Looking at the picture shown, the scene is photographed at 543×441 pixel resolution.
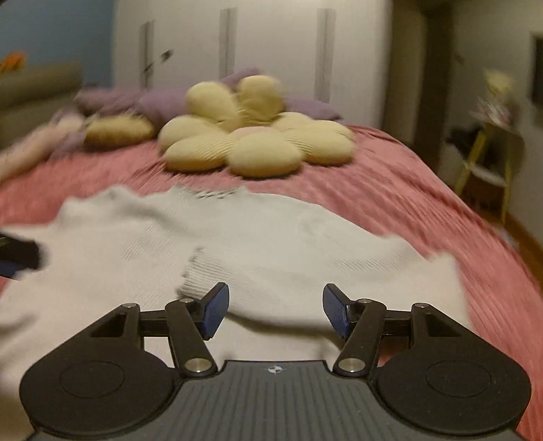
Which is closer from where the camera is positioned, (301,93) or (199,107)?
(199,107)

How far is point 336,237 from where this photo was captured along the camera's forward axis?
308 mm

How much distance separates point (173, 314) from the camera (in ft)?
0.27

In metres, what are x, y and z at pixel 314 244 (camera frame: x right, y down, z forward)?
(0.050, 0.027, 0.300)

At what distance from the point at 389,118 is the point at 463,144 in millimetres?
1922

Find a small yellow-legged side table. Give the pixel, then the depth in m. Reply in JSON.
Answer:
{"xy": [492, 152], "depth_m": 1.485}

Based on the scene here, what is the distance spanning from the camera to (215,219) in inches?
14.12

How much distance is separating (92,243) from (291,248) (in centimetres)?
26.2

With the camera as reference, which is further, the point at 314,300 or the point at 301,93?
the point at 301,93

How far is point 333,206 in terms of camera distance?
1.264ft

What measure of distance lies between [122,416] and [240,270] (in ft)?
0.70

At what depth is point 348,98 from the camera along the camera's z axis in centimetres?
190.1

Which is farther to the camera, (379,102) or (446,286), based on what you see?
(379,102)

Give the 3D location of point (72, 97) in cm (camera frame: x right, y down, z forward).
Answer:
(-147.5, -92.1, 134.7)

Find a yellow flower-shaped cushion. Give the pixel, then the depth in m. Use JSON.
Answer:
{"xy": [254, 138], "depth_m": 0.532}

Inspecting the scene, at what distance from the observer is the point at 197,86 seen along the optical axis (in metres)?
0.69

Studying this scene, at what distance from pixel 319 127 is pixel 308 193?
29.8 cm

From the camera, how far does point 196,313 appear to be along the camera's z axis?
9.1 centimetres

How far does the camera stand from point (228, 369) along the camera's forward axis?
54 millimetres
